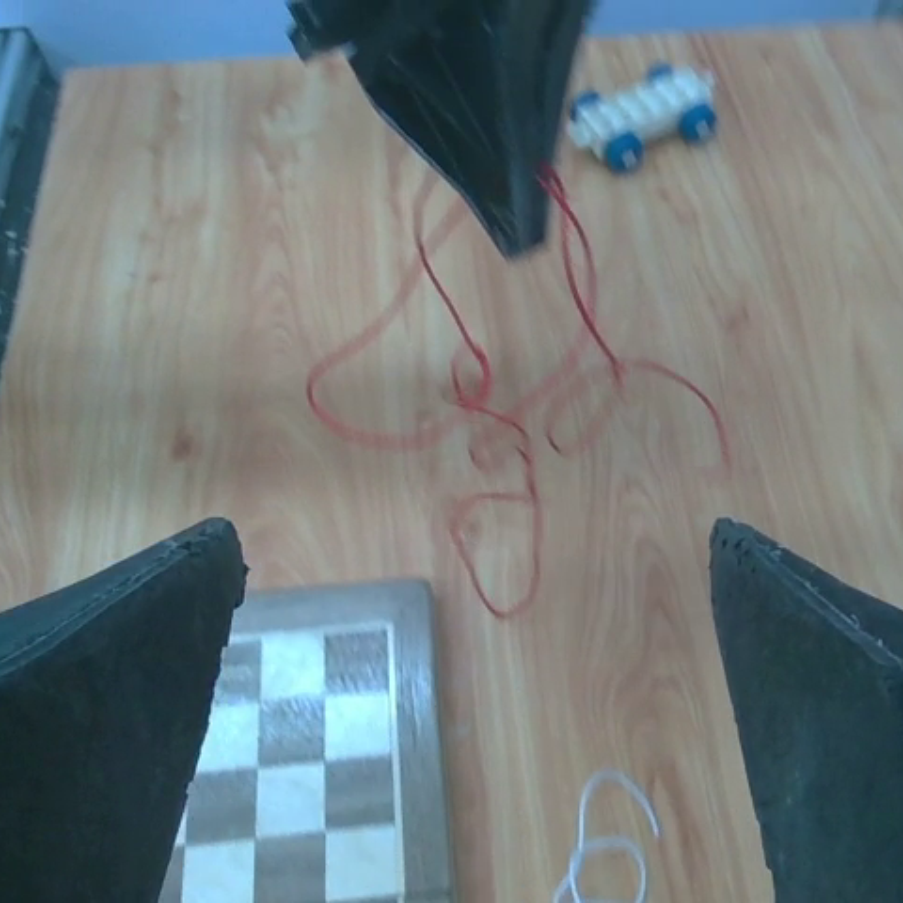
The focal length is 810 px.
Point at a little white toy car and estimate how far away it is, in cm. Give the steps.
Pixel: (666, 104)
Endpoints: (577, 143), (712, 91)
Apparent size = √((712 − 577)² + (143 − 91)²) = 145 px
True size ≈ 10.7 cm
Depth = focal length × true size ÷ apparent size = 810 × 10.7 ÷ 145 = 59.8 cm
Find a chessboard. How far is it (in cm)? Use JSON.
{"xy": [313, 826], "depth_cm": 35.6}
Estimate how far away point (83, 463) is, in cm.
46.7
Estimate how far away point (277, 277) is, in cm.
53.2
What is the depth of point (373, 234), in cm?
55.0
